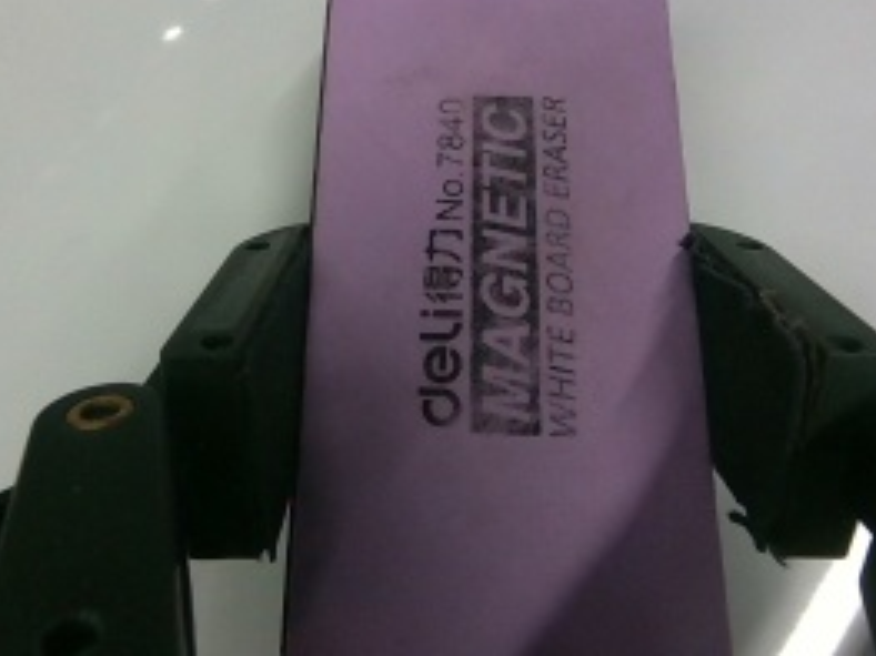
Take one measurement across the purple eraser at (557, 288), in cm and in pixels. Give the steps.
Real size: about 4.4 cm
Endpoints: (314, 288), (691, 288)
Size in pixels = 691 - 314 = 377 px
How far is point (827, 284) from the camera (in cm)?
12.0
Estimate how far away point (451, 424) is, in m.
0.079
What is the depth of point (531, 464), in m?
0.078
